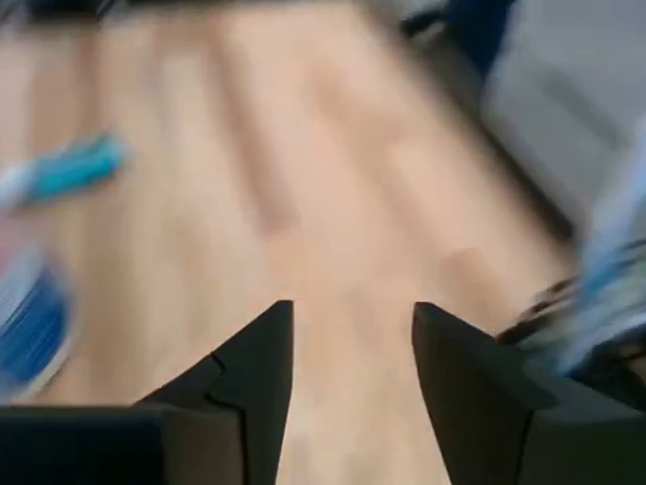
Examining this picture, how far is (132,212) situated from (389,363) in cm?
22.5

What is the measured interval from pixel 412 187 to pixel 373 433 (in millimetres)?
205

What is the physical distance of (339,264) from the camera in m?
0.326

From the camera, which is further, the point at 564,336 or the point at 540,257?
the point at 540,257

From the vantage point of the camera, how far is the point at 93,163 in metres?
0.349

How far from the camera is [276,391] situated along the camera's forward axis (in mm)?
82

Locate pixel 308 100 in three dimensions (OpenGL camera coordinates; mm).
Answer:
(-15, 143, -441)

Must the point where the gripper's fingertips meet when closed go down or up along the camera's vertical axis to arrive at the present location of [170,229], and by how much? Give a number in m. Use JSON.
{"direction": "up", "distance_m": 0.029}

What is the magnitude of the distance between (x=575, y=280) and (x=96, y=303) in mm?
289

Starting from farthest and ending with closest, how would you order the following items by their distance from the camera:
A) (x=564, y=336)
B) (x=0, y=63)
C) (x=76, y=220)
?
(x=0, y=63) → (x=76, y=220) → (x=564, y=336)

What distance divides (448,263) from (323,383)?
0.440 ft

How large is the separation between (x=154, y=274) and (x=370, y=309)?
0.156 metres

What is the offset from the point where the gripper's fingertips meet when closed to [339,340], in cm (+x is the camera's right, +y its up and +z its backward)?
(0.3, -4.6, -18.1)

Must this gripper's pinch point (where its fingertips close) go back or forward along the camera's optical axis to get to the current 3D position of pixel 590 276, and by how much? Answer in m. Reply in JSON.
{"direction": "forward", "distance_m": 0.093}

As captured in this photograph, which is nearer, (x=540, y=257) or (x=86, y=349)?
(x=86, y=349)

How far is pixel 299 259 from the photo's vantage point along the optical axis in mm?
326

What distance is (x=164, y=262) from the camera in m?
0.316

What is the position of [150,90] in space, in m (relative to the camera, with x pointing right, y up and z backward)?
(-0.174, 0.152, -0.434)

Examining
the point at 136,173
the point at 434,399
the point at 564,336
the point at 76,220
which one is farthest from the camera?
the point at 136,173

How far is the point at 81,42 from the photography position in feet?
1.561

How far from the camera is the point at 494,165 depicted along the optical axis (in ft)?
1.321

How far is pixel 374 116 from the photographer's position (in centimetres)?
43.4

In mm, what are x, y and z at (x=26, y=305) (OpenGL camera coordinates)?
(-154, -33, -222)

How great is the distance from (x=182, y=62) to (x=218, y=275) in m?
0.277

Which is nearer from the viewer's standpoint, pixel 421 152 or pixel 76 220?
pixel 76 220

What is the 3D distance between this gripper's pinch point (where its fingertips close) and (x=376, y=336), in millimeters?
192

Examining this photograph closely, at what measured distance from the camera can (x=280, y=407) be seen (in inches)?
3.40
